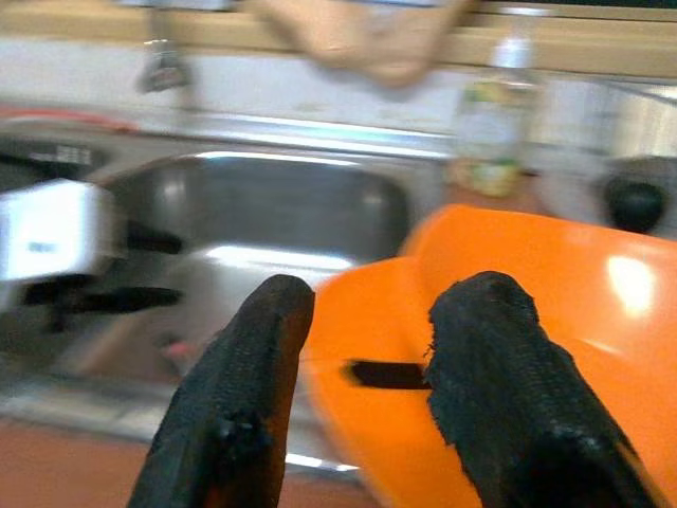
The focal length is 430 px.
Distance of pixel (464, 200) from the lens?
18.0 inches
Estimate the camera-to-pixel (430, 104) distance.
22.0 inches
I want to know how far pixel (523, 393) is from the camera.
2.5 inches
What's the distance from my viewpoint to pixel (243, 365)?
2.6 inches
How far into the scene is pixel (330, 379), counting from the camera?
7.9 inches
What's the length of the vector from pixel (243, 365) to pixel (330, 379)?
5.6 inches
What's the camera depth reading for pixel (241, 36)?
22.4 inches
